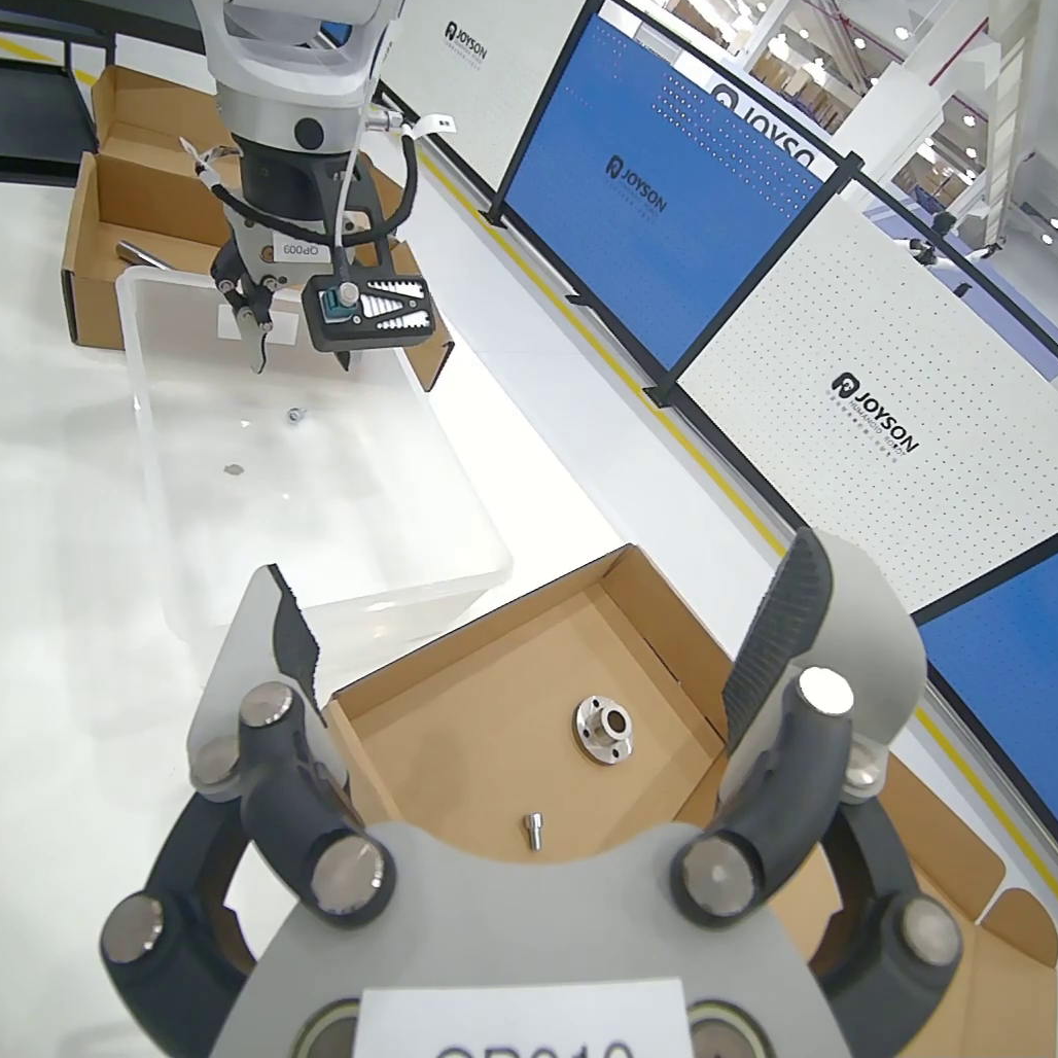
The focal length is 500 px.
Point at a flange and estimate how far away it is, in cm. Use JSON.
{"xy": [603, 729], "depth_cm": 37.2}
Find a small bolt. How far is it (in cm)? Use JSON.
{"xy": [536, 830], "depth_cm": 31.3}
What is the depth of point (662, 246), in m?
1.338
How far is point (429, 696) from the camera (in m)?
0.337
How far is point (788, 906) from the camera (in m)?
0.283
